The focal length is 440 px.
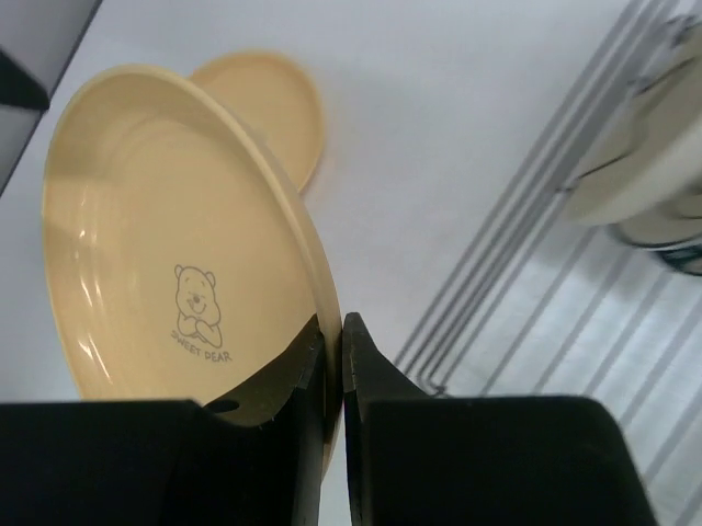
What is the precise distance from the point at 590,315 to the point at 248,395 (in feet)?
1.13

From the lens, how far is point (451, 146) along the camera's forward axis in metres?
0.41

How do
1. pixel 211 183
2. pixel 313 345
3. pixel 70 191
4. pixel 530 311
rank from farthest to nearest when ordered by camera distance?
pixel 530 311 → pixel 70 191 → pixel 211 183 → pixel 313 345

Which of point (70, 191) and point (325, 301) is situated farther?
point (70, 191)

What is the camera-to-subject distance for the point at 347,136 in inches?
17.12

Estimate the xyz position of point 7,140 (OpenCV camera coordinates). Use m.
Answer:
(-0.492, -0.178, 0.609)

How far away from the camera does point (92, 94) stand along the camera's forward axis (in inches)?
6.86

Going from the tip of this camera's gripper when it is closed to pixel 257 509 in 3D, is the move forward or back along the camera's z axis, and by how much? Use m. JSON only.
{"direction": "back", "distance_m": 0.099}

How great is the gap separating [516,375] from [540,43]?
1.003 ft

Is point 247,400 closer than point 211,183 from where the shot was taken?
Yes

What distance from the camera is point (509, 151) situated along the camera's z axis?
392mm

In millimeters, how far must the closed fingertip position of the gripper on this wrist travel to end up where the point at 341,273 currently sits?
262

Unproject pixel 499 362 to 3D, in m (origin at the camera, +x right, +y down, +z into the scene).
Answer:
(0.122, 0.080, 0.361)

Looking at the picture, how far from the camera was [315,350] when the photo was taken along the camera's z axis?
10.8 centimetres

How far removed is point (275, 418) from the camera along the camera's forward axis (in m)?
0.07

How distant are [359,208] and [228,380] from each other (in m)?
0.26

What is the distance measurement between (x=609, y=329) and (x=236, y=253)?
0.31 metres

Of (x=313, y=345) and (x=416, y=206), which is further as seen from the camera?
(x=416, y=206)

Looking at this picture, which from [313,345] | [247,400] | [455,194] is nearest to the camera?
[247,400]

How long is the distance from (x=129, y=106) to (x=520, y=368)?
1.077 ft

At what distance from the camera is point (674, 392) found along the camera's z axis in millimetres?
326

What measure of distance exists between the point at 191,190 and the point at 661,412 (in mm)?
364

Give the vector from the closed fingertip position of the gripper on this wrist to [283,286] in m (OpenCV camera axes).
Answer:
(-0.021, -0.012, 0.013)

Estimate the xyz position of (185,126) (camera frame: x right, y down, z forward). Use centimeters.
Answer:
(-6.6, -5.5, 17.1)

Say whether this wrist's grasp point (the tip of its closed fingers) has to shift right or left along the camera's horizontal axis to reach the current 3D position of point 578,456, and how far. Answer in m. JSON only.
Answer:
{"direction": "right", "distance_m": 0.021}

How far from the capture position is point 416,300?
389 mm

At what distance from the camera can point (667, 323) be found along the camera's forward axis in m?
0.34
